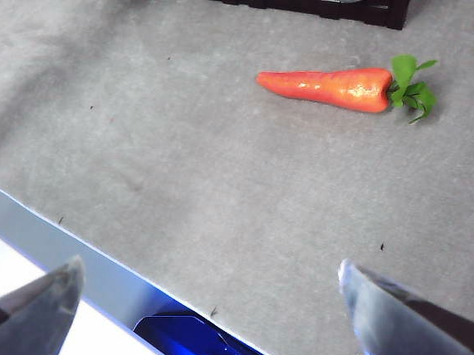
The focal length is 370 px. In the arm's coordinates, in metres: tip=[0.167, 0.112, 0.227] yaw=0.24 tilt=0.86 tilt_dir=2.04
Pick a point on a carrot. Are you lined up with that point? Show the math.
Carrot: pixel (326, 87)
Spot straight below the gripper: (278, 336)
Offset right in the image ≈ 0.068 m
Offset up in the image ≈ 0.228 m
Image right, in the arm's axes = (cos(yaw), sin(yaw)) = (cos(0.24), sin(0.24)) = (0.971, 0.238)
Image up, in the arm's axes = (-sin(yaw), cos(yaw)) = (-0.238, 0.971)
Move = offset right · image right + offset up · image up = 0.068 · (0.971, 0.238) + 0.228 · (-0.238, 0.971) = (0.012, 0.238) m
New position = tip + move = (0.167, 0.112) + (0.012, 0.238) = (0.179, 0.350) m
Length of the move = √(0.012² + 0.238²) = 0.238 m
Lined up (within 0.02 m)? 0.238 ≥ 0.02, so no
